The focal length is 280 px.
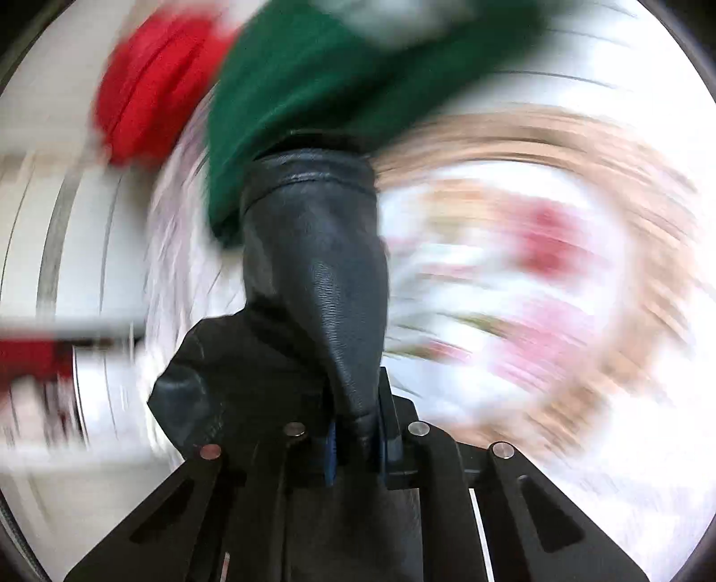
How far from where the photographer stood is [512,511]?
4.2cm

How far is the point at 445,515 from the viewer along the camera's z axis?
43mm

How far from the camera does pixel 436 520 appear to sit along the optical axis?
0.042 m
